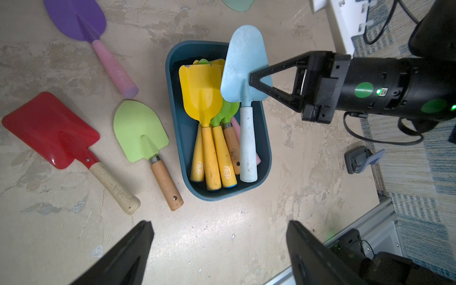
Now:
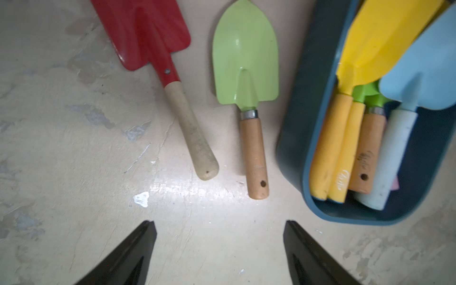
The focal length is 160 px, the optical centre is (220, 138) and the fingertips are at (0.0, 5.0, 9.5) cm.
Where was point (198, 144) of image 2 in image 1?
[120, 193]
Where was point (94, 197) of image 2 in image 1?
[58, 269]
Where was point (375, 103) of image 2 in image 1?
[225, 122]
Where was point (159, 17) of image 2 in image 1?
[73, 132]
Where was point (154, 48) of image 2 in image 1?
[75, 149]
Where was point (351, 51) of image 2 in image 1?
[197, 104]
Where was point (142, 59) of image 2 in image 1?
[69, 158]
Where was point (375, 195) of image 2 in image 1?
[245, 172]
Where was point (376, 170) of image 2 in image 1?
[240, 156]
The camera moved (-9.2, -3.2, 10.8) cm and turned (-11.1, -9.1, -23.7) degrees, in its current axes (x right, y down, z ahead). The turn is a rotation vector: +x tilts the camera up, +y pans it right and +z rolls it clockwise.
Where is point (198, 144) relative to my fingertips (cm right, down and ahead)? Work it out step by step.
In image 1: (120, 193)
Lens distortion: small
With the camera's turn undone = (120, 193) rotated by (11.1, 9.1, 23.7) degrees = (148, 123)
Shift in x = 148 - 198 = -50 px
Pixels from centre = 148 - 220 = -72 px
Depth = (focal length * move right - pixels from centre * move ahead) / shift = (160 * (-9.2) - (-72) * 10.8) / (-50) = (-1472 - (-777.6)) / (-50) = -694.4 / (-50) = 13.9 cm
Right of the camera = (x - centre x) * depth / focal length = (198 - 220) * 13.9 / 160 = -1.9 cm
Down from the camera = (y - centre y) * depth / focal length = (144 - 138) * 13.9 / 160 = 0.5 cm
From the fingertips = (right, down, depth) - fingertips = (-1.9, 0.5, 13.9) - (0.0, 5.0, 9.5) = (-1.9, -4.5, 4.4) cm
Between the fingers? no
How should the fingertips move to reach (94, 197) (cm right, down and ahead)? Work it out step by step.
In image 1: (58, 269)
Lens distortion: small, but non-square pixels can throw off triangulation
Depth ≈ 16.5 cm
Right of the camera ≈ -13.0 cm
Down from the camera ≈ 5.8 cm
From the fingertips = (right, down, depth) - fingertips = (-13.0, 5.8, 16.5) - (0.0, 5.0, 9.5) = (-13.0, 0.8, 7.0) cm
Between the fingers? no
